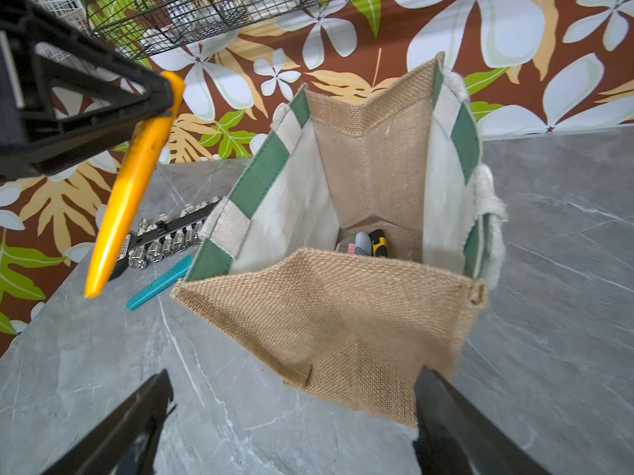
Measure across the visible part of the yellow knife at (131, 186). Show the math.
Physical size ≈ 13.9 cm
Edge pixels: (87, 298), (176, 74)
Size in pixels = √((176 − 87)² + (298 − 74)²) = 241 px
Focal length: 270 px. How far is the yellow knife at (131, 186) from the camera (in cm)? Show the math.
Distance from the camera = focal length × physical size / size in pixels = 270 × 13.9 / 241 = 15.6 cm
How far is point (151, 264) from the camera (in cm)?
54.5
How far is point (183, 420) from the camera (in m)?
0.343
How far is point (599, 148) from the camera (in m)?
0.417
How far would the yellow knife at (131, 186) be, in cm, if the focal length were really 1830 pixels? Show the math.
Distance from the camera = focal length × physical size / size in pixels = 1830 × 13.9 / 241 = 105.5 cm
